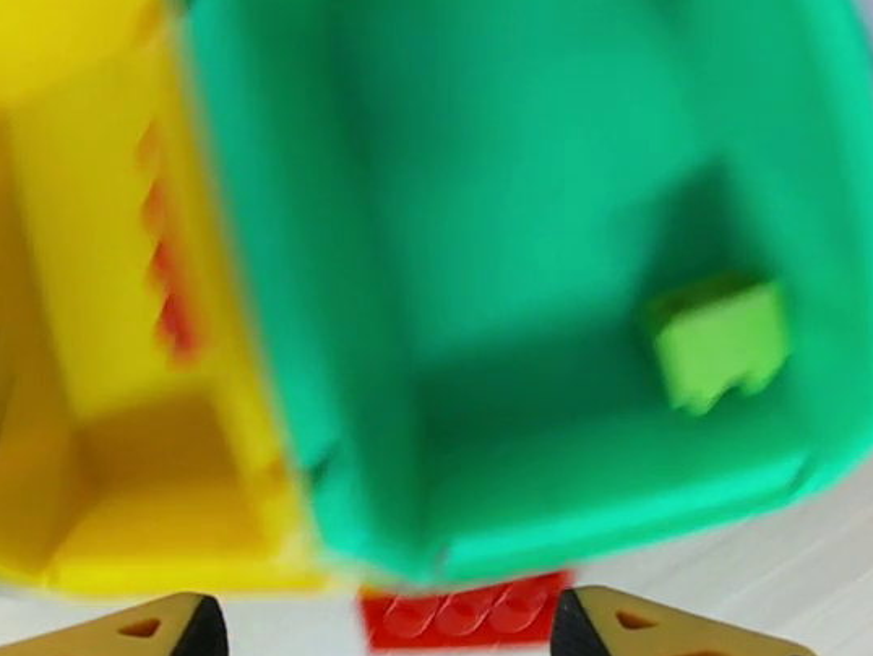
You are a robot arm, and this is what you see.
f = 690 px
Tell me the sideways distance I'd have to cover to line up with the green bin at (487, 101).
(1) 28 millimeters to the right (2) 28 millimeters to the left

(1)

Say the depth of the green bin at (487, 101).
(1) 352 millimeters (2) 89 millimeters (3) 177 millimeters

(3)

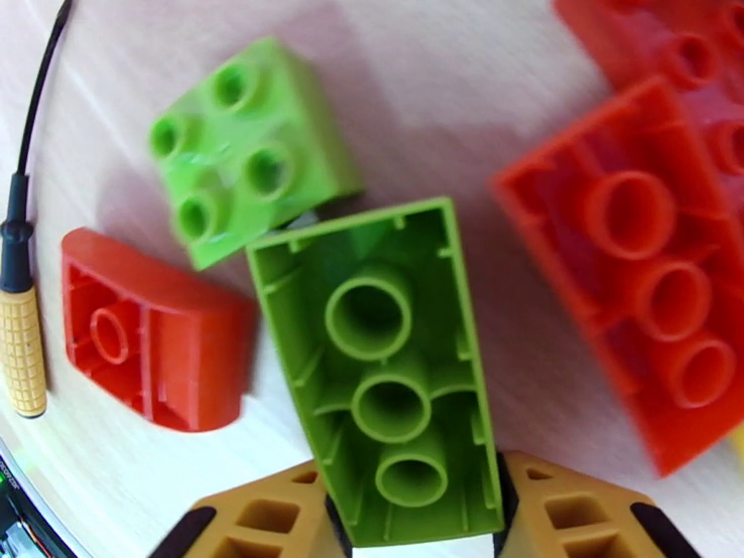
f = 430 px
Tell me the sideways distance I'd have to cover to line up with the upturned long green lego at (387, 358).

7 millimeters to the left

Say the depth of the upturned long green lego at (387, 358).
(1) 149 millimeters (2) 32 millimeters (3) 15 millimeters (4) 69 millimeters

(4)

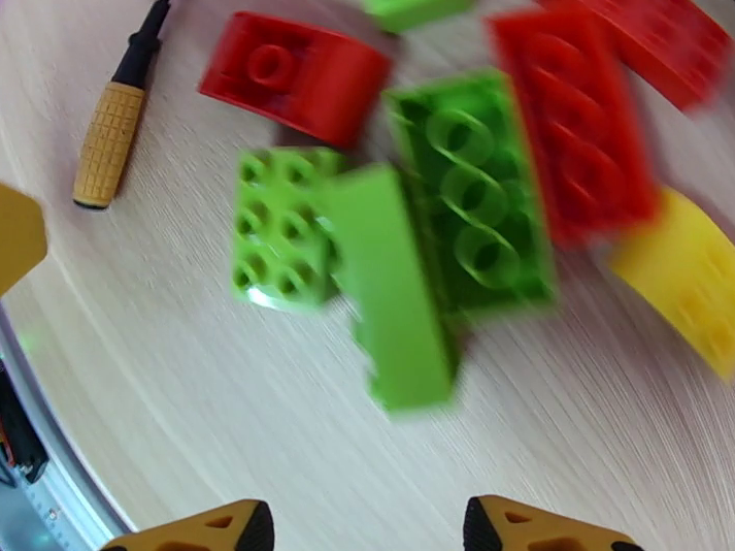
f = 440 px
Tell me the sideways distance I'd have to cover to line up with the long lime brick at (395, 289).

6 millimeters to the right

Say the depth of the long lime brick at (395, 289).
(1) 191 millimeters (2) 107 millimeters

(2)

